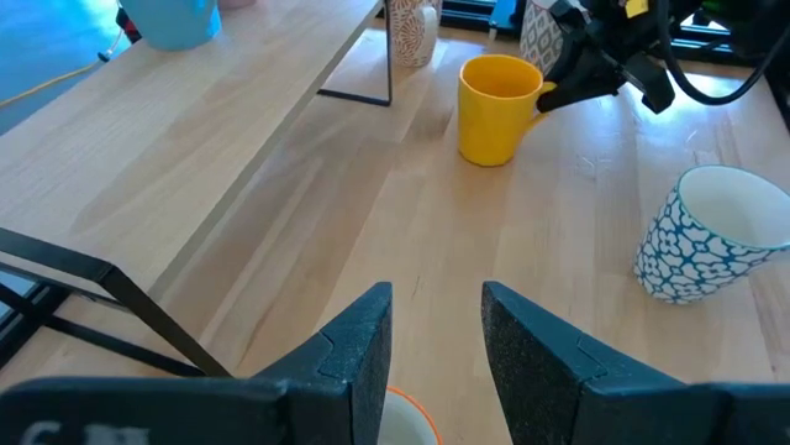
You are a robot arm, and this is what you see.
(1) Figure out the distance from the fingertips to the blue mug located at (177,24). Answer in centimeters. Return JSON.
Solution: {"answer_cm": 37.6}
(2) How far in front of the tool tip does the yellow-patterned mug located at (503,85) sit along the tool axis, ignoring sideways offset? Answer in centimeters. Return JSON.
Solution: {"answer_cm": 40.0}
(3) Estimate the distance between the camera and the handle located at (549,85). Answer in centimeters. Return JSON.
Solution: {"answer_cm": 43.3}
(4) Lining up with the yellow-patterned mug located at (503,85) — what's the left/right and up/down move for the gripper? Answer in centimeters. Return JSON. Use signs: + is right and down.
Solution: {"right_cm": 11.1, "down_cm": -5.1}
